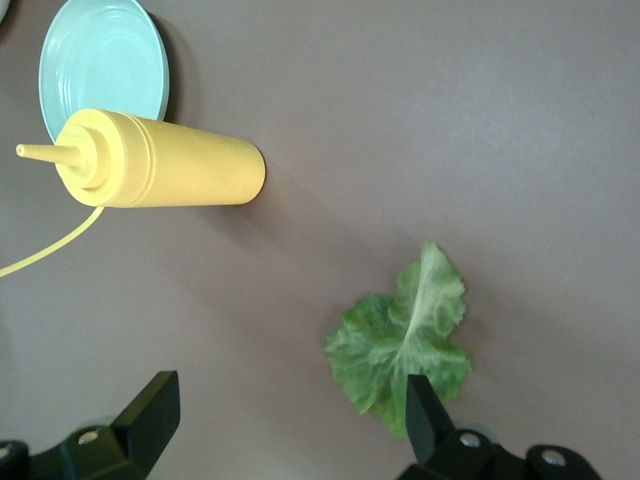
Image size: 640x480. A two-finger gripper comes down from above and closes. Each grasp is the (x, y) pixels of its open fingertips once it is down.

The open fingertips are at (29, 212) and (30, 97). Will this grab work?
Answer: No

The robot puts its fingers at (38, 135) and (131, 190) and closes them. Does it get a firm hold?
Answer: Yes

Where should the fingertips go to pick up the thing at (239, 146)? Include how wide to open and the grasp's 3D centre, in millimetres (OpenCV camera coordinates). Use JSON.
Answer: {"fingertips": [[66, 102], [96, 215]], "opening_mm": 71, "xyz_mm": [-146, -50, 232]}

